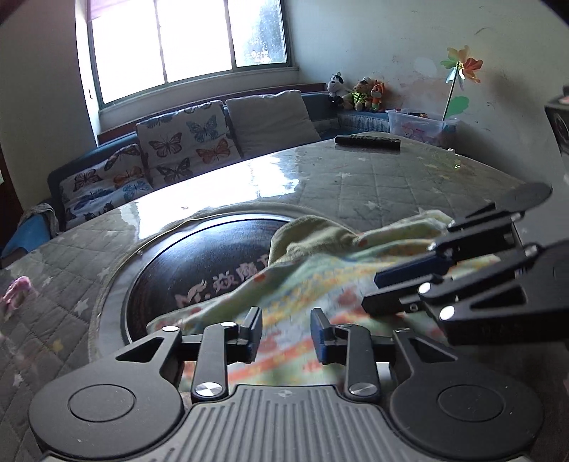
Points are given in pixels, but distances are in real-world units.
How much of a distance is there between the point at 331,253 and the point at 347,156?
0.361 meters

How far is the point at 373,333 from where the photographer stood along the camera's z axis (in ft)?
0.519

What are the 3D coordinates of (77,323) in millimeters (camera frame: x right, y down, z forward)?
(-230, 81, 213)

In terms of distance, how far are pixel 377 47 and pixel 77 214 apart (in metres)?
2.374

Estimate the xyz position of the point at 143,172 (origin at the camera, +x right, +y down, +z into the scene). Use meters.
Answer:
(-0.912, -0.487, 1.451)

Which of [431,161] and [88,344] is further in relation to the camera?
[431,161]

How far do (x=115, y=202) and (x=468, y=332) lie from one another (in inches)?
62.67

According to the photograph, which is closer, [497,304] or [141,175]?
[497,304]

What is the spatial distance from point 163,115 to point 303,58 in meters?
1.740

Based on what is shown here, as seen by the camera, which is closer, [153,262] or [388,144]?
[153,262]

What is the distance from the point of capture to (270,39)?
222.5cm

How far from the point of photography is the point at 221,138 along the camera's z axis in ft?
5.253

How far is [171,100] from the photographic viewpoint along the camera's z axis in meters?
1.990

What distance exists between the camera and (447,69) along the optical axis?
112.8 cm

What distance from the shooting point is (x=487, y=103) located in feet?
3.431

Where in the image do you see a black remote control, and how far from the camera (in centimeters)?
(368, 141), 57.9 centimeters

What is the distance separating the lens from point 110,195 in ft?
4.176

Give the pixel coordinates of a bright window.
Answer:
(185,43)

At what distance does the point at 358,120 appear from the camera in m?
1.824

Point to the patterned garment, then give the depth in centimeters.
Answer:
(320,284), 20.0 centimeters
